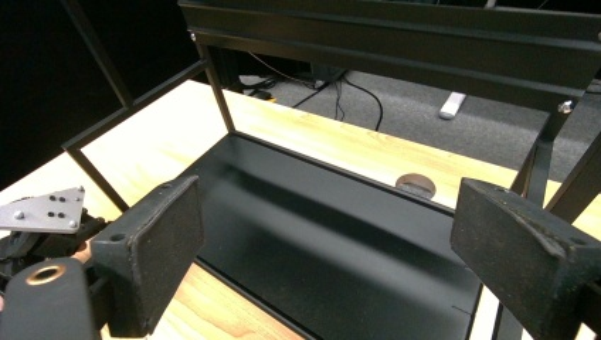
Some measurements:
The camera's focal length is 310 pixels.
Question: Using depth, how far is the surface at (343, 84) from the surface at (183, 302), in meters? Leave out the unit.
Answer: 1.856

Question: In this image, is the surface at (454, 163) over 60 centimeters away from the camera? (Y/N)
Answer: N

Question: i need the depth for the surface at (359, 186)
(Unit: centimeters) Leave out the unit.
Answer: 35.9

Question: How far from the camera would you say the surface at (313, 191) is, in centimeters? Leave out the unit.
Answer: 36.1

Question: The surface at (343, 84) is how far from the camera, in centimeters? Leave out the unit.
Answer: 197.2

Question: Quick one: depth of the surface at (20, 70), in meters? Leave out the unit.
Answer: 0.922

